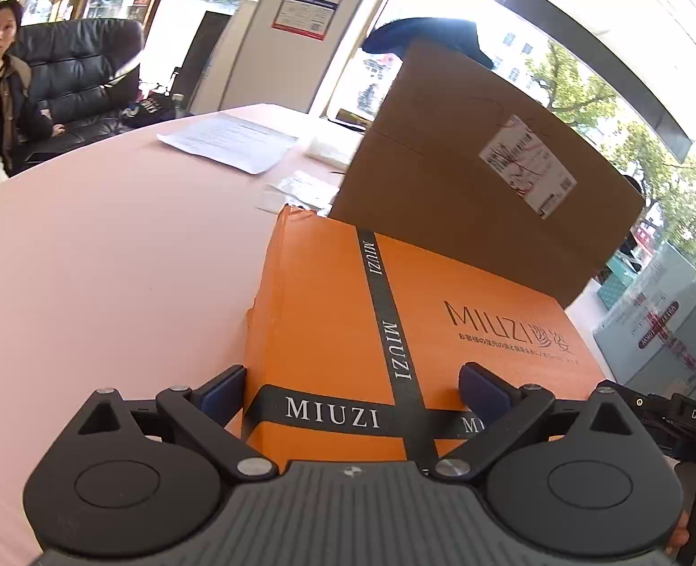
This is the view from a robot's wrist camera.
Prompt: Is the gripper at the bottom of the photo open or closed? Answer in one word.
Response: Open

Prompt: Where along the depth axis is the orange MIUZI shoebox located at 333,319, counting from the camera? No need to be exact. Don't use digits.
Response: Six inches

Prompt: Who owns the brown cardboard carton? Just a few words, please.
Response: Can't tell from the photo

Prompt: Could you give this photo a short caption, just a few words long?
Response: Gripper facing boxes on a pink table

